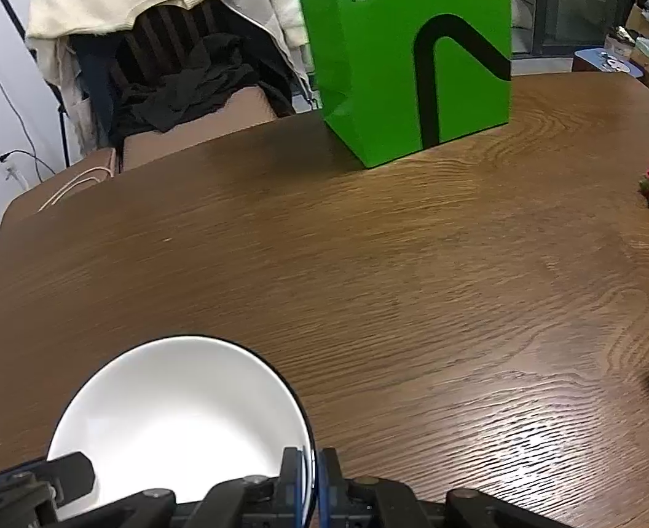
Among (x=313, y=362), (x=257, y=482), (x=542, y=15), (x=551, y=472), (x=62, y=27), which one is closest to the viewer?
(x=257, y=482)

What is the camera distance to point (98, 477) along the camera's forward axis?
0.500 feet

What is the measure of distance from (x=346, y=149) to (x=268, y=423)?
1.089ft

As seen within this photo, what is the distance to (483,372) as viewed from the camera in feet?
0.916

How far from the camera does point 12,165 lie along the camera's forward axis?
129.7 cm

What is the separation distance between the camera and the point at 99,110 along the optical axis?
1037 millimetres

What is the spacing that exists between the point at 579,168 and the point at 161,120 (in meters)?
0.928

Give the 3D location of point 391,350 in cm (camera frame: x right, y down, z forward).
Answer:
(4.5, 5.7, 29.9)

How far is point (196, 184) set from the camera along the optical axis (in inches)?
17.56

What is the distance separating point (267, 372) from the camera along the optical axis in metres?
0.154

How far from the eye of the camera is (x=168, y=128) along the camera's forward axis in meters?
1.024

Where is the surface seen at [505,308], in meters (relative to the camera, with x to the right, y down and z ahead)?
(0.128, 0.028, 0.306)

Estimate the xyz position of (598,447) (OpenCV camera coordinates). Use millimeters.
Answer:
(176, 106, 234)

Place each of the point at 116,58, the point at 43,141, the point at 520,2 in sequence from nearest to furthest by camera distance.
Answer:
the point at 116,58
the point at 43,141
the point at 520,2

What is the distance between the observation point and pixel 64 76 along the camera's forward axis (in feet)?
3.136

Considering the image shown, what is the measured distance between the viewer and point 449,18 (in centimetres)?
34.0

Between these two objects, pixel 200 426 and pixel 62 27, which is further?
pixel 62 27

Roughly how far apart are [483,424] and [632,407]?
4.34 inches

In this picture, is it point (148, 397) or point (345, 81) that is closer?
point (148, 397)

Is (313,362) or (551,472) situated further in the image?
(313,362)

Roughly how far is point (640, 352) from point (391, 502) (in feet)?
0.932

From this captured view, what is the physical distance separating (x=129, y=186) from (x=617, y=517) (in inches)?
20.88

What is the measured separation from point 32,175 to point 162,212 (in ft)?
4.369
